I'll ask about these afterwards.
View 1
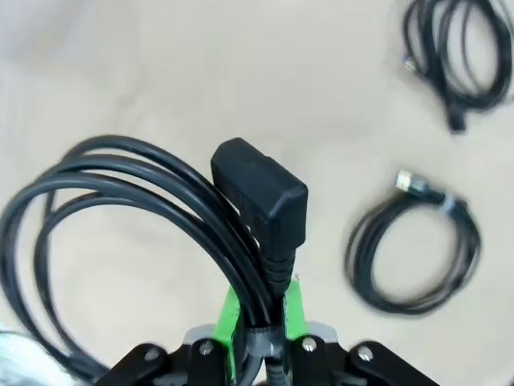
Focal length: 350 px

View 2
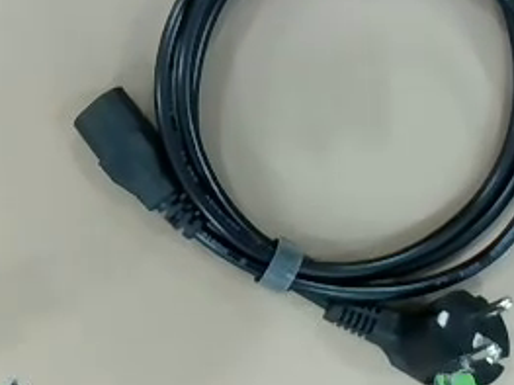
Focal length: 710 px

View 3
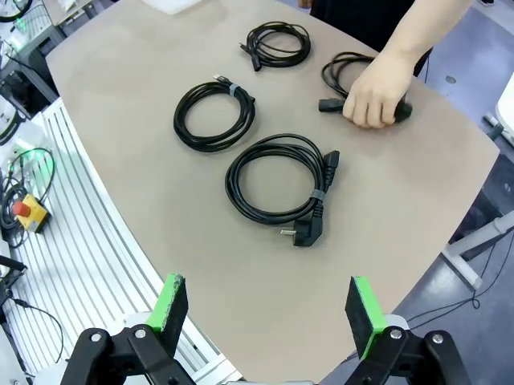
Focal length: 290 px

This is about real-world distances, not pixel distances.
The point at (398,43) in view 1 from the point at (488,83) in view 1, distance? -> Approximately 118 millimetres.
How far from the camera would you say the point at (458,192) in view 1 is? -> Approximately 321 millimetres.
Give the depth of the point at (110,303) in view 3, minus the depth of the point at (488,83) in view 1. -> 258 millimetres.
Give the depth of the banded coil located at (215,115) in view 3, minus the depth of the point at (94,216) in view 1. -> 238 millimetres.
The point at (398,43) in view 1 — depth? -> Approximately 267 millimetres.
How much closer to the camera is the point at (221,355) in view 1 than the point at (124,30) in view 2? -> 164 millimetres.
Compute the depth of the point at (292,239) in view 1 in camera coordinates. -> Approximately 114 millimetres.
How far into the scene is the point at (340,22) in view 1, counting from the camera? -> Approximately 256 millimetres.
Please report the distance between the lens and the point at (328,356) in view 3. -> Approximately 343 millimetres.
